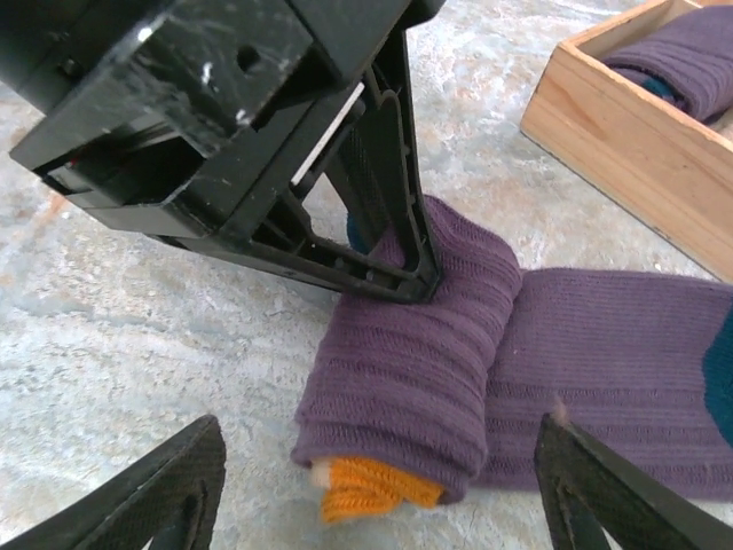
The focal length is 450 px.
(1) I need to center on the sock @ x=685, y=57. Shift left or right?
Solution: right
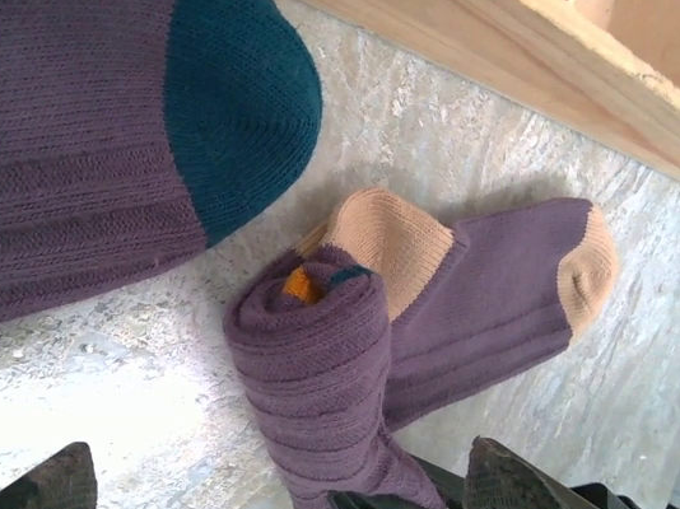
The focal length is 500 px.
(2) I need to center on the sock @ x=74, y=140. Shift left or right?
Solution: left
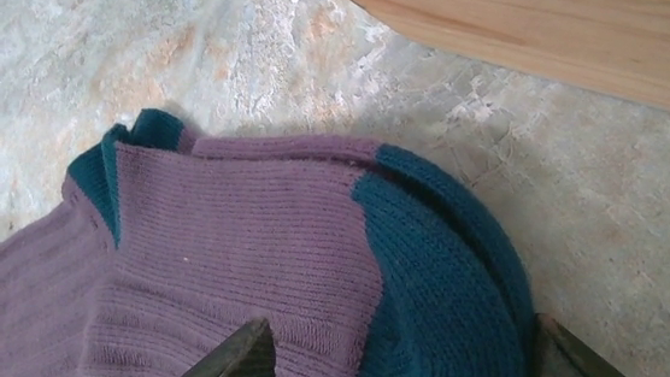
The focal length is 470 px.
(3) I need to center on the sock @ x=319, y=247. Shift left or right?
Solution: left
